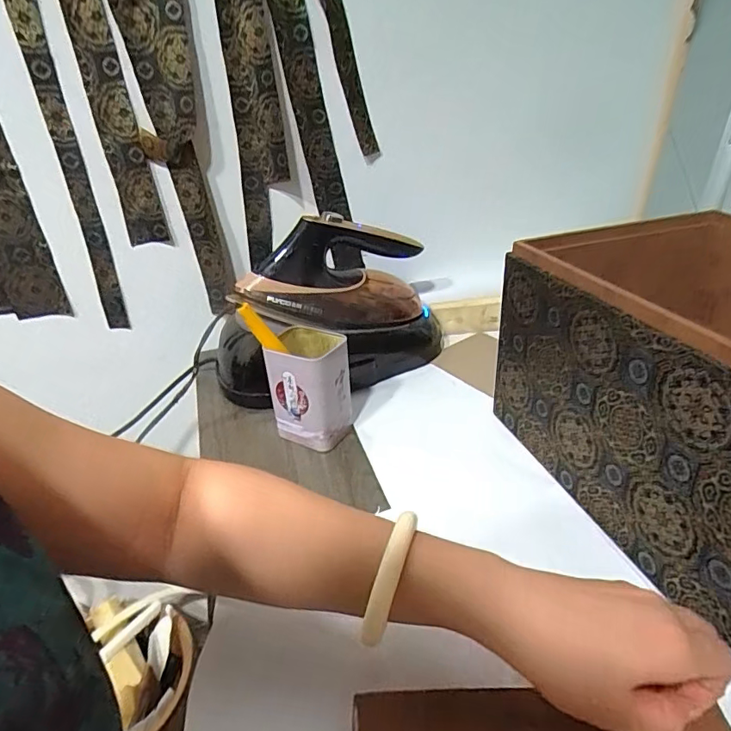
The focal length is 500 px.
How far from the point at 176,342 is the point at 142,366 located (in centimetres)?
5.7

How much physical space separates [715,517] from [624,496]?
0.08m

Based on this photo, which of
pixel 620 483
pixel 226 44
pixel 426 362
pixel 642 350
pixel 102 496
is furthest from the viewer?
pixel 426 362

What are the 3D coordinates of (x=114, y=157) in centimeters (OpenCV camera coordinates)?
(-28.7, -23.9, 55.7)

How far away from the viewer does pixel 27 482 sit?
264 mm

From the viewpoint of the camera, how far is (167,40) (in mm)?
504

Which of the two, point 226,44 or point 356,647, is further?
point 226,44

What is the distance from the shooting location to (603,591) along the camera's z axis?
0.941ft

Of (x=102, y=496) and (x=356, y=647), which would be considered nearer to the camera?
(x=102, y=496)

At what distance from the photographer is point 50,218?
578mm

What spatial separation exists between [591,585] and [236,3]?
59.5 cm

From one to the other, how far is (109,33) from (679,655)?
2.274 feet

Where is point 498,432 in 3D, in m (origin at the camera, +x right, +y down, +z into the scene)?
(0.146, 0.072, 0.549)

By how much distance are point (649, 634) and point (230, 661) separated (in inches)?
10.38

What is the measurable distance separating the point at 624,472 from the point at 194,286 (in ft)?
1.77

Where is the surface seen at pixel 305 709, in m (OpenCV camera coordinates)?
(-0.039, 0.220, 0.333)

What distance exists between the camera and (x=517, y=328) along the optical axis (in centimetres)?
47.7

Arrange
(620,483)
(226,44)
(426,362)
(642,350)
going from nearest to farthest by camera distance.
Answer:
1. (642,350)
2. (620,483)
3. (226,44)
4. (426,362)

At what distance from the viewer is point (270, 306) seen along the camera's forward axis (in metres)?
0.57

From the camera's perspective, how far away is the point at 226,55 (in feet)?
1.72

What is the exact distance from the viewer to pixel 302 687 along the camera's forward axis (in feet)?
1.13

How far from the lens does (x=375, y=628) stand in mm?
301
